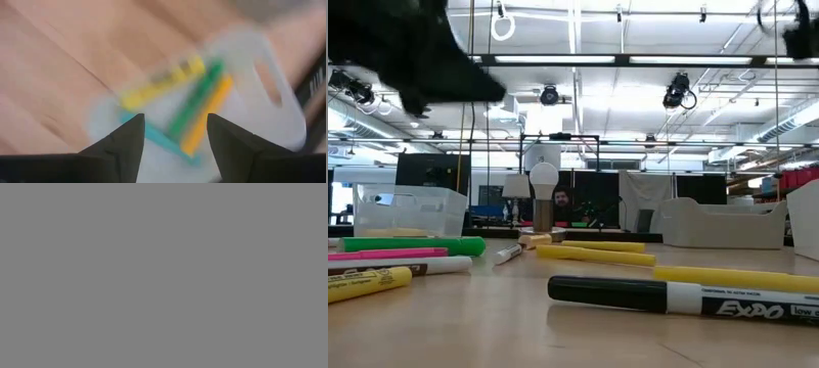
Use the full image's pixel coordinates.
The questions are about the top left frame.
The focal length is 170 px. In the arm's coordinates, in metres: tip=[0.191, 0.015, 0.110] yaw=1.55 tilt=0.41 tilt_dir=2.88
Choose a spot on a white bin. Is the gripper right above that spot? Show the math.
White bin: at (275, 108)
Spot straight below the gripper: (159, 108)
Offset right in the picture ≈ 0.182 m
Offset up in the picture ≈ -0.002 m
Picture right, in the arm's axes = (cos(yaw), sin(yaw)) = (cos(1.55), sin(1.55)) = (0.021, 1.000)
Picture up, in the arm's axes = (-sin(yaw), cos(yaw)) = (-1.000, 0.021)
Move = offset right × picture right + offset up × picture up = 0.182 × (0.021, 1.000) + (-0.002) × (-1.000, 0.021) = (0.006, 0.182) m
Goal = tip + move = (0.191, 0.015) + (0.006, 0.182) = (0.197, 0.197) m
Distance to move = √(0.006² + 0.182²) = 0.182 m
Lined up (within 0.02 m)? 0.182 ≥ 0.02, so no
